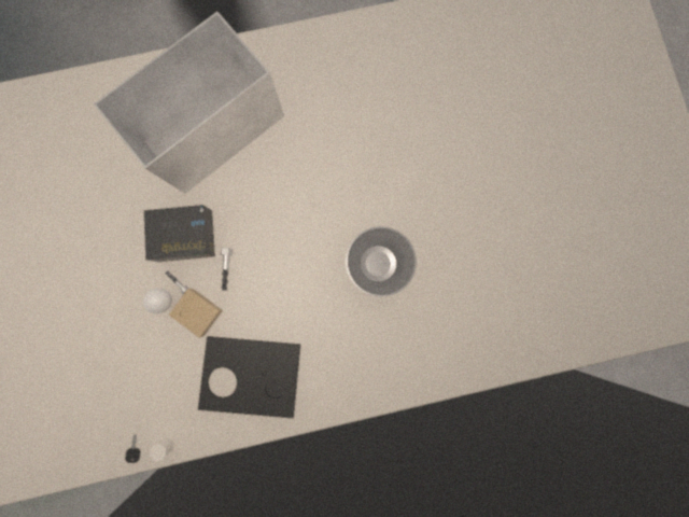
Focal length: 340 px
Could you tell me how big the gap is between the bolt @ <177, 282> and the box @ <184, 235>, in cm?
1.7

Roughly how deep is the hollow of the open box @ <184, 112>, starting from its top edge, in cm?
12.1

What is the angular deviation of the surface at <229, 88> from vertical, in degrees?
90

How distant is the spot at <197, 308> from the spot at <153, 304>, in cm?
6.6

